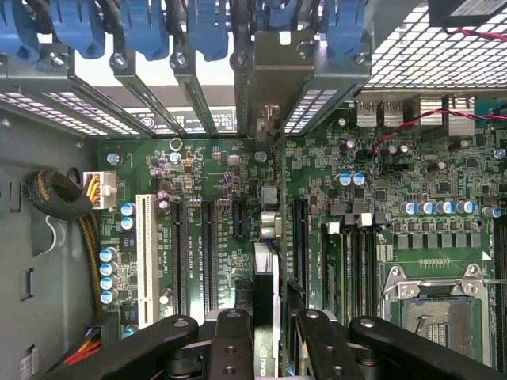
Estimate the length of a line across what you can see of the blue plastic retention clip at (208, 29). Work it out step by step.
Physical span ≈ 1.1 cm
Opposite edges: (188, 31), (225, 29)
Span in the image = √((225 - 188)² + (31 - 29)²) = 37 px
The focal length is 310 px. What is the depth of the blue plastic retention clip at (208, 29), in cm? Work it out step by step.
Distance = focal length · physical span / span in the image = 310 · 1.1 / 37 = 9.2 cm
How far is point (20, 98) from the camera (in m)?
0.122
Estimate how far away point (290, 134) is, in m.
0.210
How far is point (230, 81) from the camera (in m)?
0.118
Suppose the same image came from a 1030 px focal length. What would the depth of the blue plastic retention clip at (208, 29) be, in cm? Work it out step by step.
Distance = focal length · physical span / span in the image = 1030 · 1.1 / 37 = 30.6 cm
